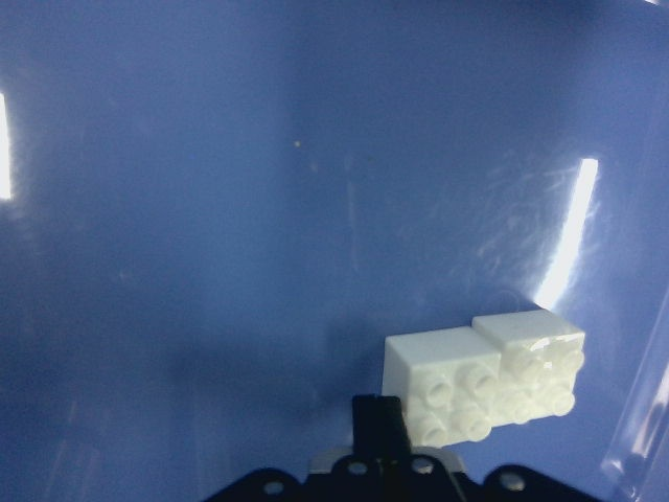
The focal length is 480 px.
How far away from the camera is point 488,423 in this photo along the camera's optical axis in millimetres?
155

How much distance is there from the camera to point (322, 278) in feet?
0.498

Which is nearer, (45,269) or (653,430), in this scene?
(45,269)

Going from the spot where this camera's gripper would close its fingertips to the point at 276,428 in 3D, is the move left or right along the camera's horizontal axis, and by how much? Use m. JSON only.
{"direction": "left", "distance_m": 0.033}

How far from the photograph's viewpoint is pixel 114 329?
136 mm

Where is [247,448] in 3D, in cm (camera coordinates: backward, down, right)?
(-16.2, 6.5, -3.0)

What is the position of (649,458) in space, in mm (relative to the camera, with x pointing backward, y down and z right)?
(-229, 98, 148)

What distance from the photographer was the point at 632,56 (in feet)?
0.535

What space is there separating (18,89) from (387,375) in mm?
132

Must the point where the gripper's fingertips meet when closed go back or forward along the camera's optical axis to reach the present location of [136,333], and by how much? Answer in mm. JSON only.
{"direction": "back", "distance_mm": 22}

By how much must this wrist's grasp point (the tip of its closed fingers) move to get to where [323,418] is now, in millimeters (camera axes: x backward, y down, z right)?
(-8, 0, -17)

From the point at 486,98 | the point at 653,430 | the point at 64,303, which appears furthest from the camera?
the point at 653,430

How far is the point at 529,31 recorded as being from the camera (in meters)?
0.148

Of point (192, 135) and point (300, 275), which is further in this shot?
point (300, 275)

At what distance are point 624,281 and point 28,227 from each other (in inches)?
8.15

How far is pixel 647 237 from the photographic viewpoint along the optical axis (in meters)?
0.191

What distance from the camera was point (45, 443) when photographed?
14.0cm

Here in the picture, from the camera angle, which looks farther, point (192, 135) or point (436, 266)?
point (436, 266)

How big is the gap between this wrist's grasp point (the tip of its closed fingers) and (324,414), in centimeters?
1.9

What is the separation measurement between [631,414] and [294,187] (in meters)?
0.193

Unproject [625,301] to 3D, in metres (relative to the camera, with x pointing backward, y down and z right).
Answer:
(-0.198, 0.020, 0.118)

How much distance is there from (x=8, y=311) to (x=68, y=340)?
0.054 feet

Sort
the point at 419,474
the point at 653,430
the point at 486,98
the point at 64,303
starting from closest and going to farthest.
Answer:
the point at 419,474 → the point at 64,303 → the point at 486,98 → the point at 653,430

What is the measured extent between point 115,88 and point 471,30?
0.100m

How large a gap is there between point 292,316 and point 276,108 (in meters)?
0.063

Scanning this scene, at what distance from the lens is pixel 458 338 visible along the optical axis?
16.4cm

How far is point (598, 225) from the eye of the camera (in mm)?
181
